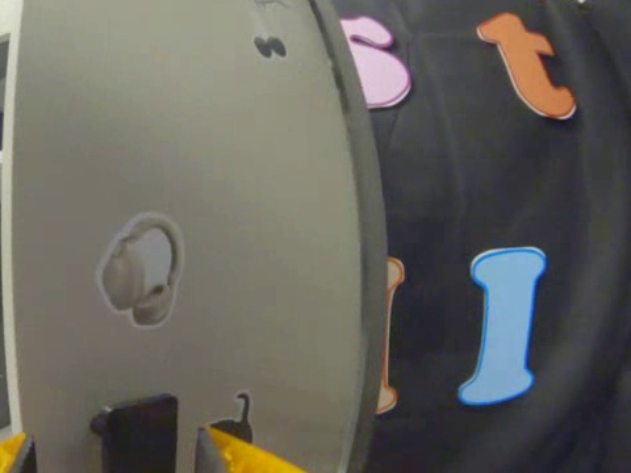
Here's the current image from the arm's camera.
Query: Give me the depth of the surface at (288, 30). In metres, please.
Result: 0.285 meters
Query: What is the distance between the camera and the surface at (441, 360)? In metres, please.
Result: 0.668 meters
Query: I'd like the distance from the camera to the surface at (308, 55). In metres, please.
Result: 0.300 meters
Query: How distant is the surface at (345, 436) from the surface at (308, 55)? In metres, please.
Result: 0.320 meters
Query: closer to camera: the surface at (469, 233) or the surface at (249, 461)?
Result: the surface at (249, 461)
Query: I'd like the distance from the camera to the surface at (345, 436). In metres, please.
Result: 0.299 meters
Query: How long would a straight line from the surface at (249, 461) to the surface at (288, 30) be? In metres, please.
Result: 0.300 meters
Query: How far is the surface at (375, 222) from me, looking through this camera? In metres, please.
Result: 0.313 meters
